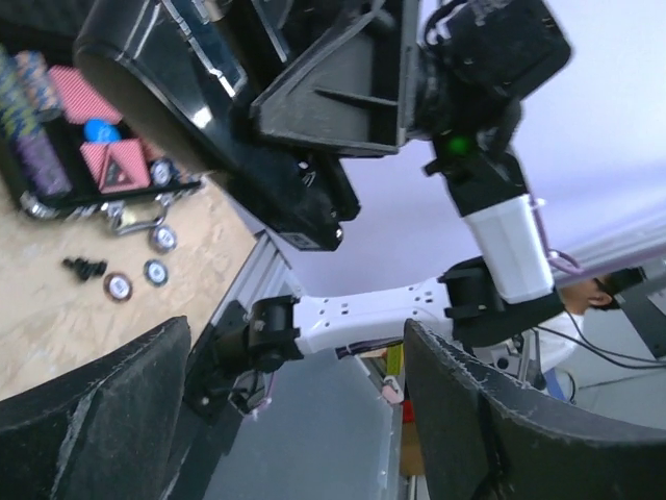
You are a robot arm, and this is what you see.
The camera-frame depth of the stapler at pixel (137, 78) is 0.133 metres.
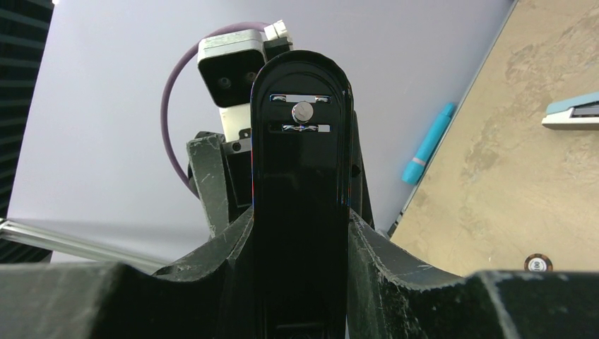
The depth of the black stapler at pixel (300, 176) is 0.112 metres.
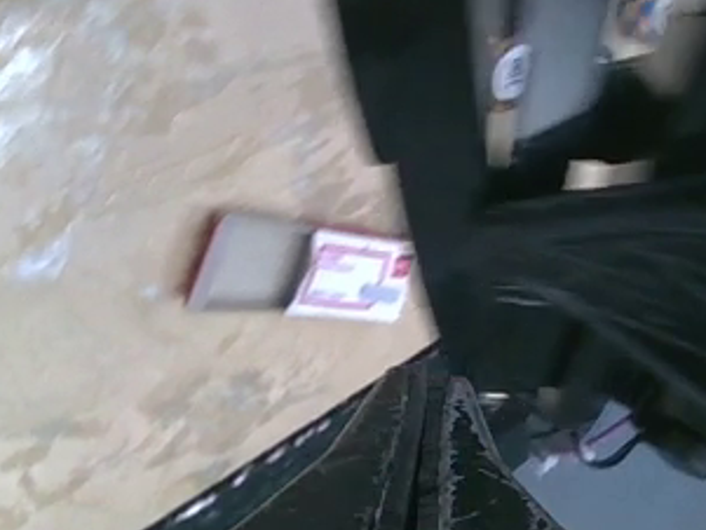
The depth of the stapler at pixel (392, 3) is 0.167 metres.
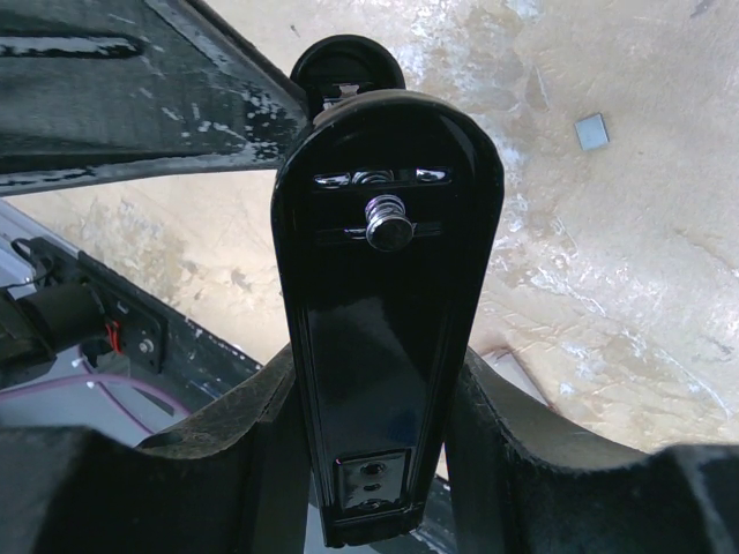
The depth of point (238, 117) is 0.101 metres.
